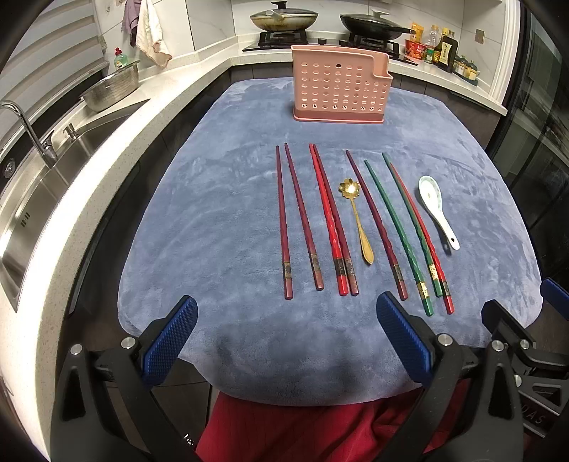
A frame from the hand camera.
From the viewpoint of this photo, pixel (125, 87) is 0.490 m away.
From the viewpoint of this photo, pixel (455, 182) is 0.291 m away.
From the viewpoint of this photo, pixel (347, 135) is 0.356 m away.
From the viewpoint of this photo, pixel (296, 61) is 0.285 m away.
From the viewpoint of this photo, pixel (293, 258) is 0.236 m away.
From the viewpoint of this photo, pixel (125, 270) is 0.237 m away.
